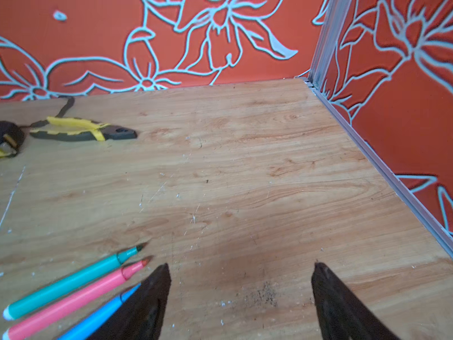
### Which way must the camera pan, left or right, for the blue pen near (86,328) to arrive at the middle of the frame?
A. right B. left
B.

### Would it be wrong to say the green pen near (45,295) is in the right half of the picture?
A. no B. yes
B.

